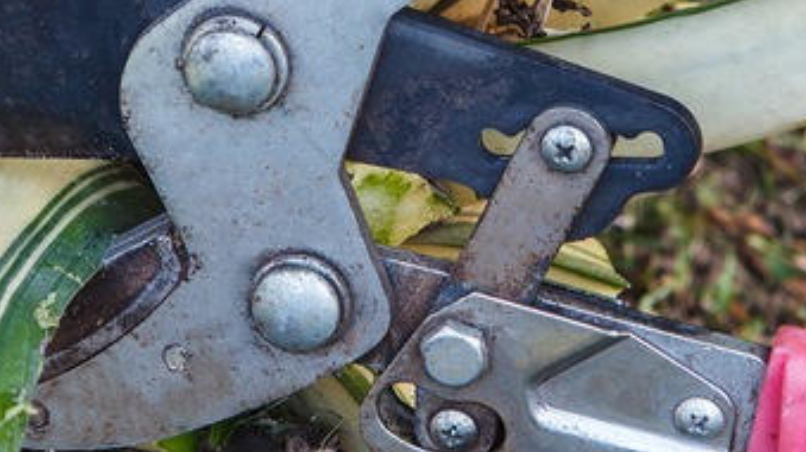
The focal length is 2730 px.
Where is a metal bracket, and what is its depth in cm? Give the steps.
Location: (571, 407)
Opposite edges: (372, 393), (747, 427)
Size in the image = sqrt((747 - 372)^2 + (427 - 393)^2) = 377 px
True size: about 6.8 cm
Distance = focal length * true size / size in the image = 2730 * 6.8 / 377 = 49.2 cm
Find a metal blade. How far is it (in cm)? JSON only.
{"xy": [86, 41], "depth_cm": 48.6}
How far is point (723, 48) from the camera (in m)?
0.522
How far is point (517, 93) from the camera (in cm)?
48.1
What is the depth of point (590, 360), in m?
0.486
